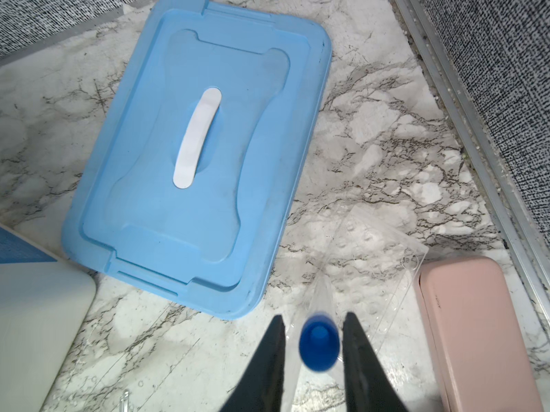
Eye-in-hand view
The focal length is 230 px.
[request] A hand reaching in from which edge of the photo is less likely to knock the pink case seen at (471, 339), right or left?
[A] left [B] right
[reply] [A]
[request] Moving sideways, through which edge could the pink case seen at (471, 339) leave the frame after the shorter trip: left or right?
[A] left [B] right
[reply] [B]
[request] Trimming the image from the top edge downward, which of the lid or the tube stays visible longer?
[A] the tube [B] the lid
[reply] [A]
